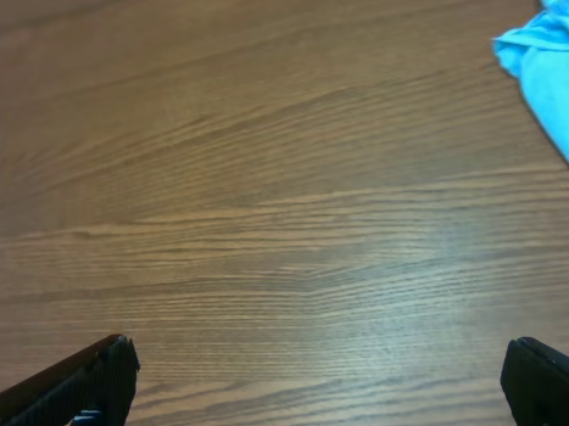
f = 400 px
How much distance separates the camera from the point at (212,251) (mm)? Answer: 391
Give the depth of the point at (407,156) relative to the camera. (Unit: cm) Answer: 35.8
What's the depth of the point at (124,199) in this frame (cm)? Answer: 45.6
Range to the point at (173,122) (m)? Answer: 0.478
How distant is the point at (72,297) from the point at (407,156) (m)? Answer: 0.368
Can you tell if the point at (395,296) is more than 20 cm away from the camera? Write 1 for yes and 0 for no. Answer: 1
